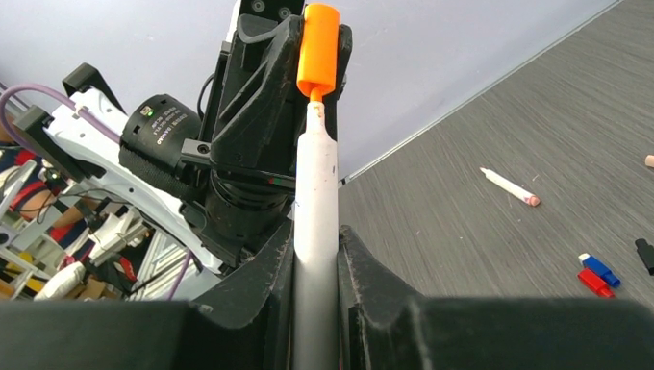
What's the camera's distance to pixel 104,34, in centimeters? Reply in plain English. The estimated depth of pixel 104,34 from the camera is 68.3 centimeters.
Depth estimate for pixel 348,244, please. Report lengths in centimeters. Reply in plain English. Pixel 348,244 sits 11.8 centimeters from the camera.
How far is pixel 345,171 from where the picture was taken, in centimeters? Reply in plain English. Pixel 345,171 lies at roughly 87.4 centimeters from the camera.
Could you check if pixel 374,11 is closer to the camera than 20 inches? no
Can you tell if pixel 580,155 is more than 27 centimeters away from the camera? yes
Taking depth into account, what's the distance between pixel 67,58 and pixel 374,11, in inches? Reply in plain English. The segment joining pixel 67,58 and pixel 374,11 has a length of 20.9 inches.
